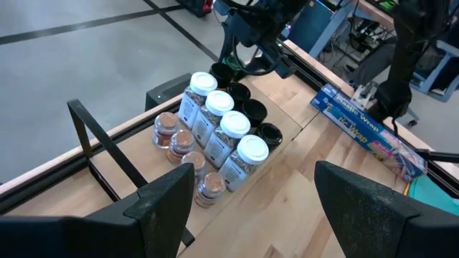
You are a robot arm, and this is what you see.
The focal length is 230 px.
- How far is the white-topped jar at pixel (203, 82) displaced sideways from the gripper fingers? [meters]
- left by 0.057 meters
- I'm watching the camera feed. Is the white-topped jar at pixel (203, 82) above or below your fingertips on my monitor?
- above
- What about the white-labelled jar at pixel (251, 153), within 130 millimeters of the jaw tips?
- nope
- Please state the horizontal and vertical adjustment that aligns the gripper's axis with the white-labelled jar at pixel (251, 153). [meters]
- right by 0.018 meters, then down by 0.087 meters
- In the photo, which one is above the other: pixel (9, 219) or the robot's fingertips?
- the robot's fingertips
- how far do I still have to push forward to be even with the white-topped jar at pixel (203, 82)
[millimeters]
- 292 millimeters
